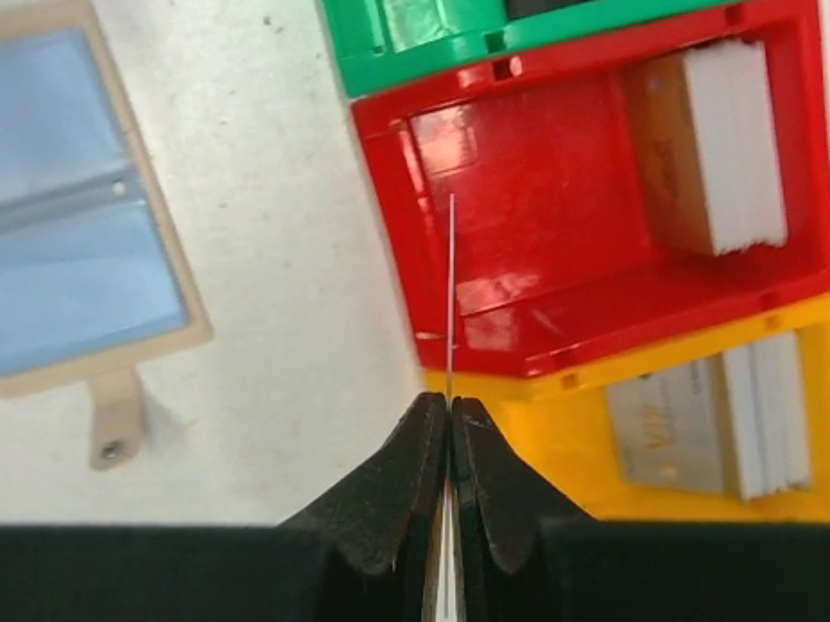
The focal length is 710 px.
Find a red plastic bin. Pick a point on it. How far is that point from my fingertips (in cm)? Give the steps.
Where the fingertips would meet: pixel (446, 414), depth ≈ 14.9 cm
Red plastic bin: pixel (565, 282), depth ≈ 35.1 cm
Forward = object depth - fingertip depth = 35.1 - 14.9 = 20.2 cm
Right of the fingertips ≈ 5.5 cm
Down from the fingertips ≈ -4.0 cm
Straight-line distance = sqrt(forward^2 + right^2 + down^2) = sqrt(20.2^2 + 5.5^2 + (-4.0)^2) = 21.3 cm
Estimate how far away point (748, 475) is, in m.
0.335
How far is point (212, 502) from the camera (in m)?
0.361
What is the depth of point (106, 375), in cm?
33.7
